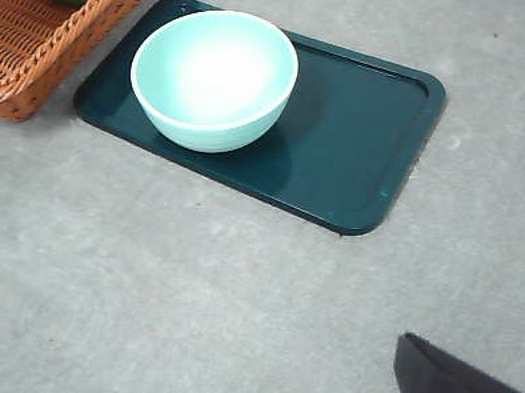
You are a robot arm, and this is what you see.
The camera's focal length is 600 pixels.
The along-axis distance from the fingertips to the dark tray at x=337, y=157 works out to 32.5 cm.
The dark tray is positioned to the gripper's right.
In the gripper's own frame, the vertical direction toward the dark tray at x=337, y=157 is down.
